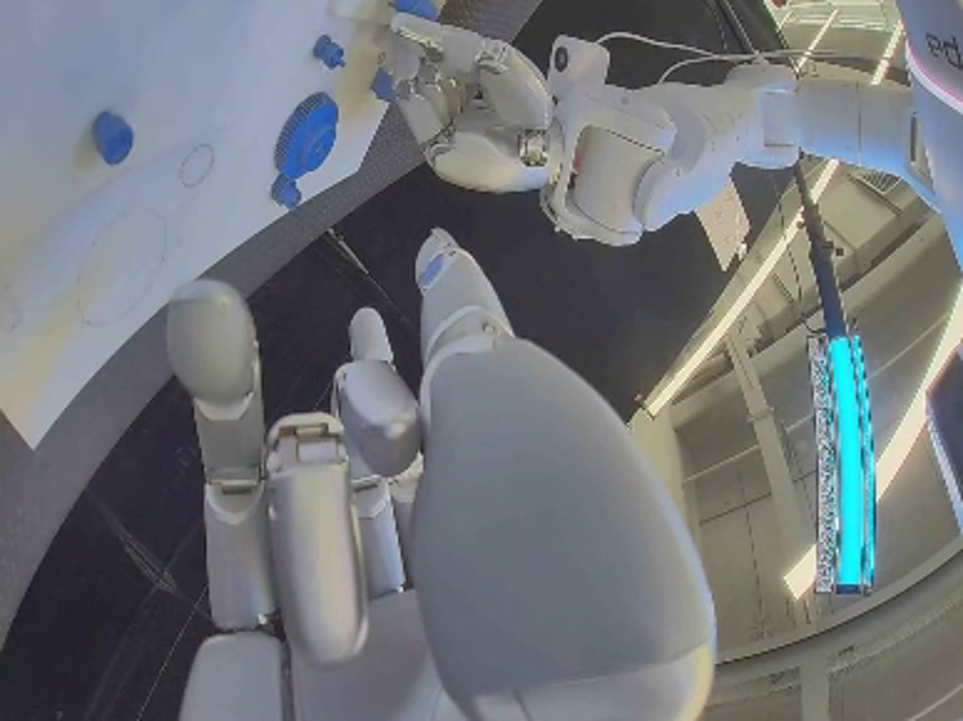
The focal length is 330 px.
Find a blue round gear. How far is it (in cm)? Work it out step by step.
Location: (304, 133)
Endpoints: (286, 178), (328, 96)
Size in the image = √((328 − 286)² + (178 − 96)²) = 92 px
Real size ≈ 6.0 cm
Distance = focal length × real size ÷ size in the image = 330 × 6.0 ÷ 92 = 21.5 cm
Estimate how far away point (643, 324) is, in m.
1.14
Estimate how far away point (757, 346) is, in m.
2.74
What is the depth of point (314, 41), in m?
0.16
